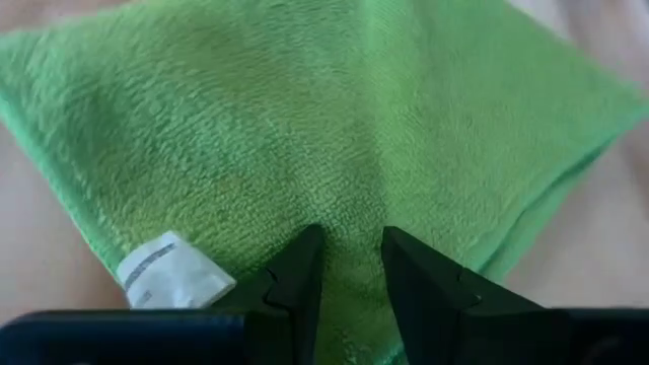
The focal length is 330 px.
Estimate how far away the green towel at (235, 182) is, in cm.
12.3
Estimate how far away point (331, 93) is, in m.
0.13
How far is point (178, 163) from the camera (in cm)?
10.6
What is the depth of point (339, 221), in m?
0.11
